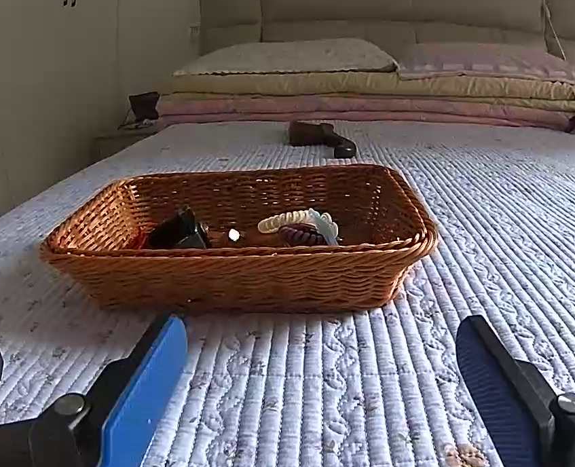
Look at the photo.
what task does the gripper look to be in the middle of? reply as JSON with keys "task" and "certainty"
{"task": "probably collecting small items into the basket or taking them out", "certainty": "low, the gripper is open and not holding anything"}
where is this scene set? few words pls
on a bed with a quilted cover
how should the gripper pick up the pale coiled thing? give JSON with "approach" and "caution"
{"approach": "come in from above with open jaws and pinch it gently", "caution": "avoid hitting the container's rim or snagging the items next to it"}
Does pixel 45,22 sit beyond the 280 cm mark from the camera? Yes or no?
no
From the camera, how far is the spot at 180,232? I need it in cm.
31.6
